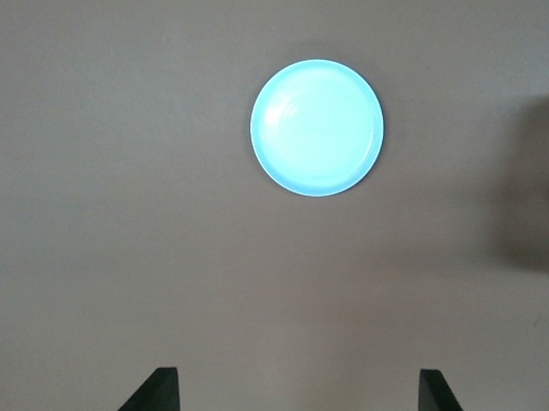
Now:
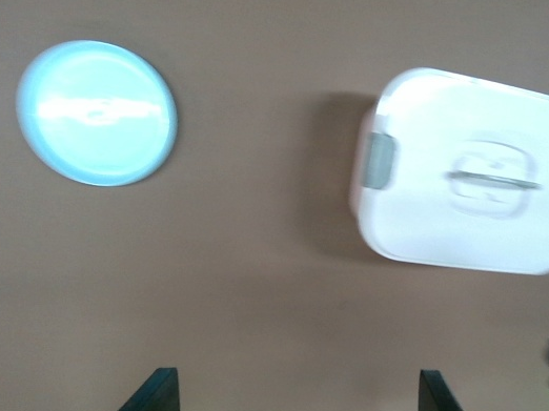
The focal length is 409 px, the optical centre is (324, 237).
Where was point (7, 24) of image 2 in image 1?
[244, 51]
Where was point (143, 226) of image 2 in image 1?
[345, 234]
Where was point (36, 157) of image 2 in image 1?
[257, 169]
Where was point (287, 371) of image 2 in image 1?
[472, 386]
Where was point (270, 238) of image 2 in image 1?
[467, 249]
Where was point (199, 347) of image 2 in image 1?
[387, 353]
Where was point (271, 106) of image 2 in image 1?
[479, 114]
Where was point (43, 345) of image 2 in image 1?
[250, 339]
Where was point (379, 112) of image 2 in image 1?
out of view
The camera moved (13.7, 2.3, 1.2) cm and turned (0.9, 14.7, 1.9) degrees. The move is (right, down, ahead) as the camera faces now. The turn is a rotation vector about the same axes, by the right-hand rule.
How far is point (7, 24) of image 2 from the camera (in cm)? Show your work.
Match in image 1: (244, 51)
Lens distortion: small
Corrected for the turn = (244, 51) rotated by (-0.9, -14.7, -1.9) degrees = (121, 47)
Shift in x = 121 - 7 = 114 px
Pixels from centre = 121 - 324 = -203 px
Depth = (focal length * move right - pixels from centre * move ahead) / shift = (409 * 13.7 - (-203) * 1.2) / 114 = (5603.3 - (-243.6)) / 114 = 5846.9 / 114 = 51.3 cm
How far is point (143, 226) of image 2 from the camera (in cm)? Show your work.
Match in image 1: (345, 234)
Lens distortion: small
Corrected for the turn = (345, 234) rotated by (-0.9, -14.7, -1.9) degrees = (239, 242)
Shift in x = 239 - 143 = 96 px
Pixels from centre = 239 - 324 = -85 px
Depth = (focal length * move right - pixels from centre * move ahead) / shift = (409 * 13.7 - (-85) * 1.2) / 96 = (5603.3 - (-102)) / 96 = 5705.3 / 96 = 59.4 cm
